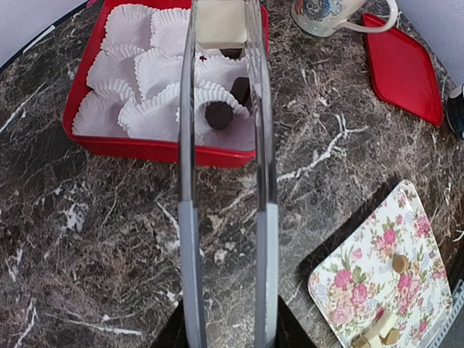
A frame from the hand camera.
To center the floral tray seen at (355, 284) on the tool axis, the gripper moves 15.8 centimetres to the right and 14.3 centimetres down.
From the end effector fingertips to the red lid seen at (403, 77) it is 44.4 centimetres.
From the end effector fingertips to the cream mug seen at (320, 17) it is 33.9 centimetres.
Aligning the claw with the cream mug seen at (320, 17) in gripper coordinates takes 12.1 centimetres to the right and 16.8 centimetres up.
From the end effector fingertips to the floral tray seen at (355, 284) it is 24.6 centimetres.
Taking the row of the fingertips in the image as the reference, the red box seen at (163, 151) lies above it.
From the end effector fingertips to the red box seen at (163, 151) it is 15.3 centimetres.
